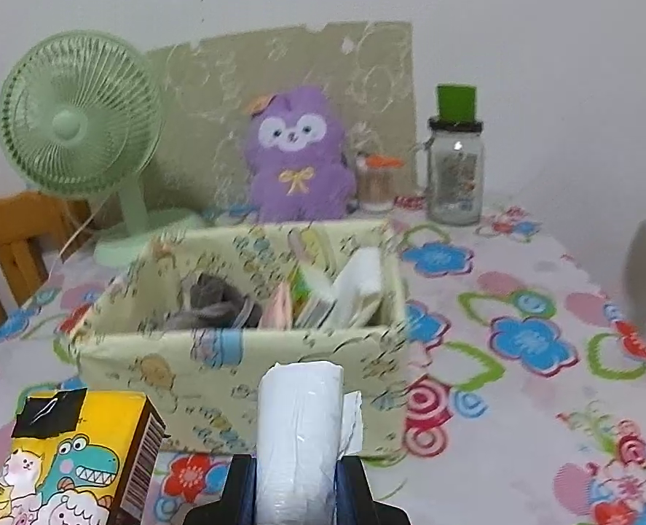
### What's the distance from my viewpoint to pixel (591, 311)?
38.8 centimeters

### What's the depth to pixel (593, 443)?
24.6 centimeters

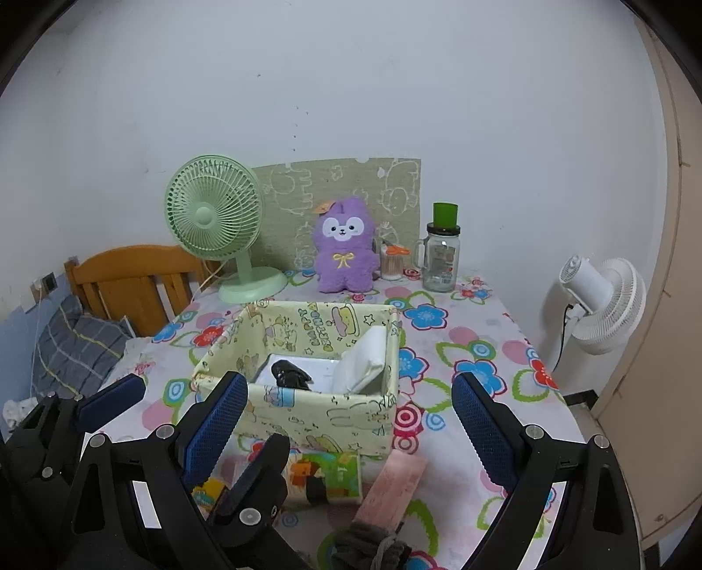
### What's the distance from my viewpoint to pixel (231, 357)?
28.8 centimeters

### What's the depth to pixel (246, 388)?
10.9 centimeters

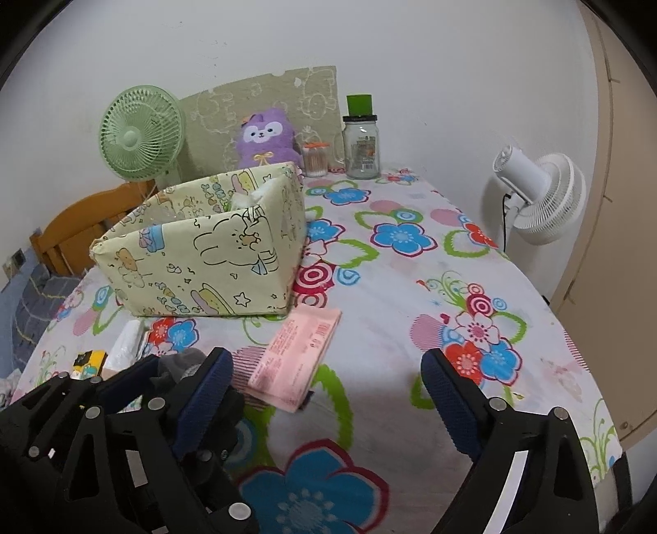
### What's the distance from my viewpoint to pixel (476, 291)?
20.8 centimeters

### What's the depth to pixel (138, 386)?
9.8 centimeters

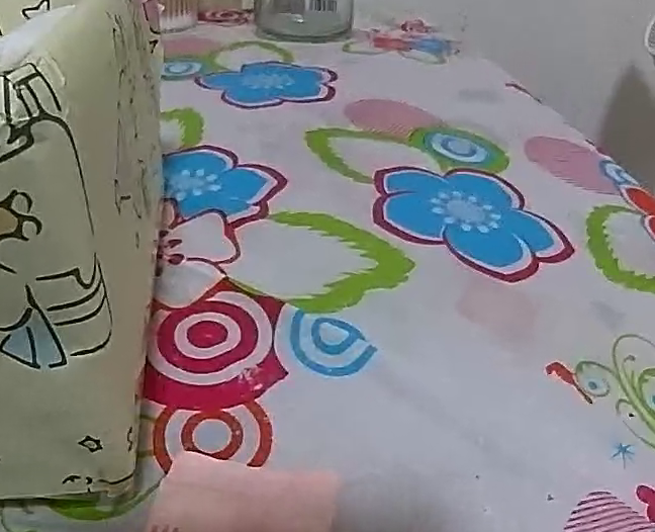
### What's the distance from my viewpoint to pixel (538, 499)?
14.0 centimeters

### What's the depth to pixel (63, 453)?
11.1 centimeters

